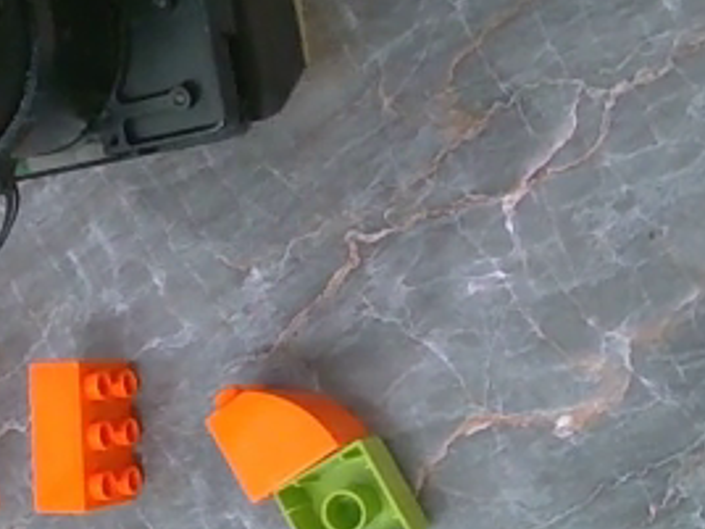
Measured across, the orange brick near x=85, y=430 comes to 3.6 centimetres.
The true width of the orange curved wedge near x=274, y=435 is 3.4 centimetres.
